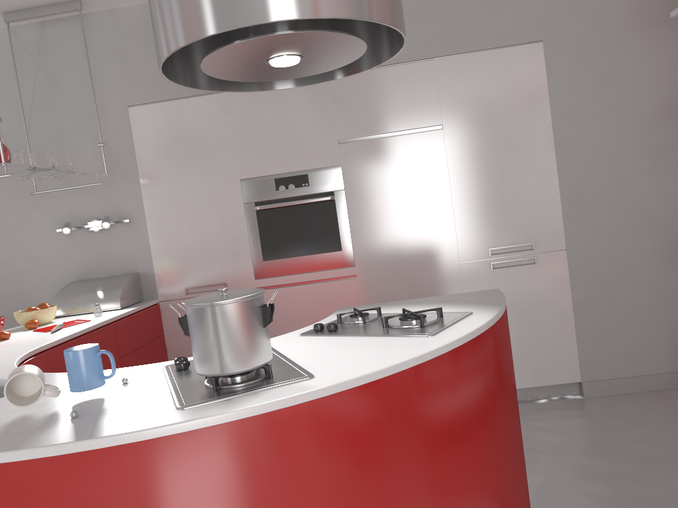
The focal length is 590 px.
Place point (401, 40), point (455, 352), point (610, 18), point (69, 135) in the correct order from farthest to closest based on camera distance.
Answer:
point (69, 135)
point (610, 18)
point (401, 40)
point (455, 352)

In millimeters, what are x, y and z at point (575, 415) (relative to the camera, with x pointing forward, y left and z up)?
(3140, -1266, -862)

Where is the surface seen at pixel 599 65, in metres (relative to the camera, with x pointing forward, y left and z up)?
(3.24, -1.44, 1.04)

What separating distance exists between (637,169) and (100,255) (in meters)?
3.15

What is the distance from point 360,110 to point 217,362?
2.37 metres

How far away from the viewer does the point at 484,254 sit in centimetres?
336

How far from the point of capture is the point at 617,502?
224cm

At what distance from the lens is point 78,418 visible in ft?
4.08

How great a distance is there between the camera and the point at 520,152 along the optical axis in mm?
3304

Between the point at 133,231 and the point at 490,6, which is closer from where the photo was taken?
the point at 490,6

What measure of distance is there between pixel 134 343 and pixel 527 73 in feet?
8.55

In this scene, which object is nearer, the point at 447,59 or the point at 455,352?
the point at 455,352

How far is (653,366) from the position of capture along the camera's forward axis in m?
3.34

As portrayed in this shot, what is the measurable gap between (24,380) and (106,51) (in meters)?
2.60

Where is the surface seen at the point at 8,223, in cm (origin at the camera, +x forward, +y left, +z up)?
(357, 200, 19)

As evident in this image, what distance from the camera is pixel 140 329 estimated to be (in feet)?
10.6

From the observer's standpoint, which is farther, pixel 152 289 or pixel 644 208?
pixel 152 289

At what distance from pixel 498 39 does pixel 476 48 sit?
132mm

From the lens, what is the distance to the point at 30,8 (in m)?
3.25

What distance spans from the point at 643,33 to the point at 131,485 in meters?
3.37

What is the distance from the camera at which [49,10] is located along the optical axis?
3.24 metres

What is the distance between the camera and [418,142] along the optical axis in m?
3.34

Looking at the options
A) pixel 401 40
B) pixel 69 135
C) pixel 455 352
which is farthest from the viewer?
pixel 69 135
